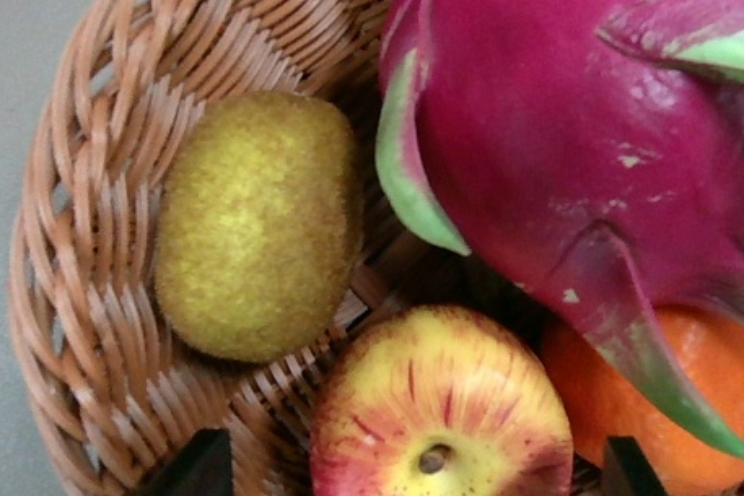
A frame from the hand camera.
The sideways direction that takes the gripper away from the orange at (725, 376) is left.
Which way the orange at (725, 376) moves to reach the apple at (440, 448), left or right in the image: left.
Gripper direction (vertical, image) to get closer to the orange at (725, 376): up.
